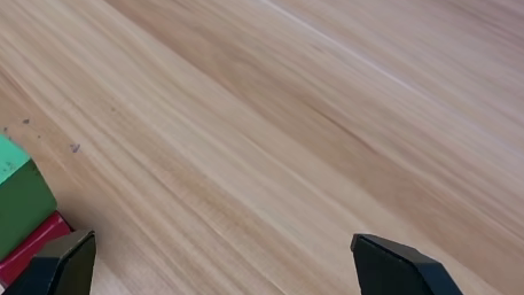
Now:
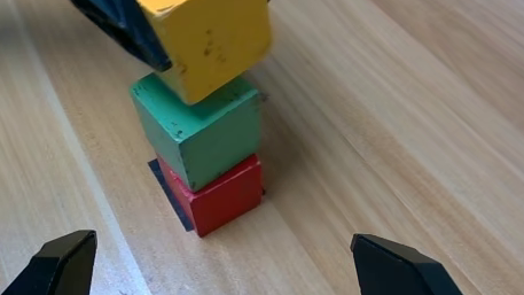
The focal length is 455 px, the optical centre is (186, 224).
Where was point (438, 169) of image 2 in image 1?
[239, 190]
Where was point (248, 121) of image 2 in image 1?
[32, 184]
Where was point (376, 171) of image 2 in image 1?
[186, 202]
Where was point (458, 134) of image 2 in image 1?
[251, 156]
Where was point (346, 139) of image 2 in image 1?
[155, 176]
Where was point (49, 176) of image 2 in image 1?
out of view
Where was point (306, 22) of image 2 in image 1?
[106, 70]
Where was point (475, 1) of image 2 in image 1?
[250, 35]
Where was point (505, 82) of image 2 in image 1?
[282, 103]
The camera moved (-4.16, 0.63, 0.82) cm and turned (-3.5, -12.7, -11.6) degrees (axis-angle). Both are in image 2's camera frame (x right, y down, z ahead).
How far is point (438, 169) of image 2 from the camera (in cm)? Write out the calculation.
Same point in image 1: (239, 190)
Lens distortion: small
Corrected for the turn = (239, 190) rotated by (3.5, 12.7, 11.6) degrees = (355, 182)
Parallax in x = 355 - 438 = -83 px
Pixels from centre = 355 - 186 = 169 px
Depth = (focal length * move right - pixels from centre * move ahead) / parallax = (455 * (-4.16) - 169 * 0.82) / (-83) = (-1892.8 - 138.58) / (-83) = -2031.38 / (-83) = 24.5 cm
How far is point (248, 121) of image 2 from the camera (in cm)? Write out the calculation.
Same point in image 1: (32, 184)
Lens distortion: small
Corrected for the turn = (32, 184) rotated by (3.5, 12.7, 11.6) degrees = (150, 139)
Parallax in x = 150 - 248 = -98 px
Pixels from centre = 150 - 186 = -36 px
Depth = (focal length * move right - pixels from centre * move ahead) / parallax = (455 * (-4.16) - (-36) * 0.82) / (-98) = (-1892.8 - (-29.52)) / (-98) = -1863.28 / (-98) = 19.0 cm
